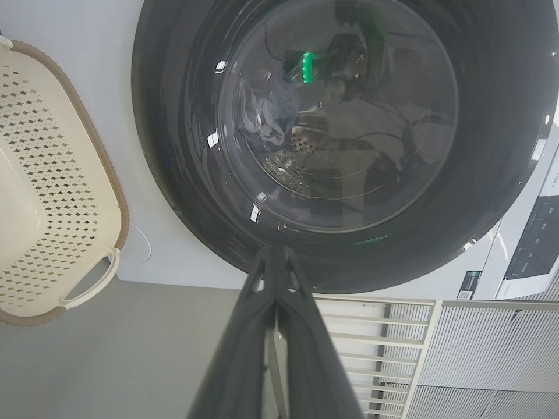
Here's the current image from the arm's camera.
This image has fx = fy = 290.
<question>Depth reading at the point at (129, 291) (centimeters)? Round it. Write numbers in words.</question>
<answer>sixty-five centimetres</answer>
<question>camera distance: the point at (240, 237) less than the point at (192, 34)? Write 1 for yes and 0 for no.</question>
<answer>0</answer>
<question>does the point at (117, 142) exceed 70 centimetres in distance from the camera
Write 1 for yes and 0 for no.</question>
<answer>0</answer>
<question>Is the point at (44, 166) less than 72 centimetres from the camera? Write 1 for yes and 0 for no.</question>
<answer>1</answer>
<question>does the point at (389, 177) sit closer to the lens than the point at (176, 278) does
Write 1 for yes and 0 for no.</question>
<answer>1</answer>
